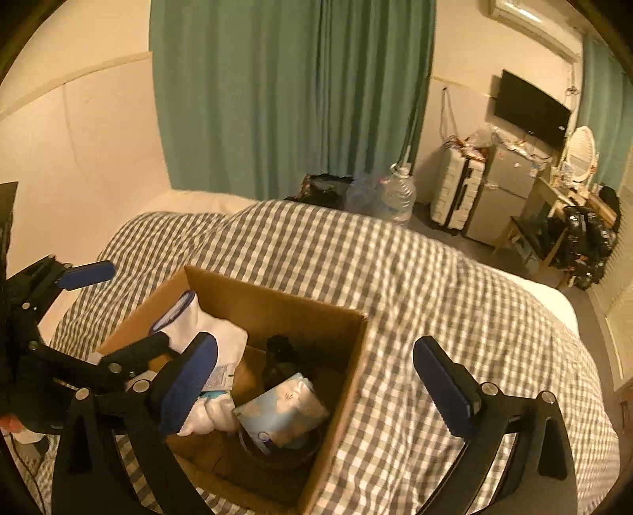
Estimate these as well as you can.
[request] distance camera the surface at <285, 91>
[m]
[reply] Roughly 1.284m.
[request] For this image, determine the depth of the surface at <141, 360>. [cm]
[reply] About 10.9cm.
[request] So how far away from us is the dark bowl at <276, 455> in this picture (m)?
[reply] It's about 0.183m away.
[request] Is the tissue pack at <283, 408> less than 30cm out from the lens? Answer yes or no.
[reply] yes
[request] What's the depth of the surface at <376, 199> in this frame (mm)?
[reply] Depth: 1598mm.
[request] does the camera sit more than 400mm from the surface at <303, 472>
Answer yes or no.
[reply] no
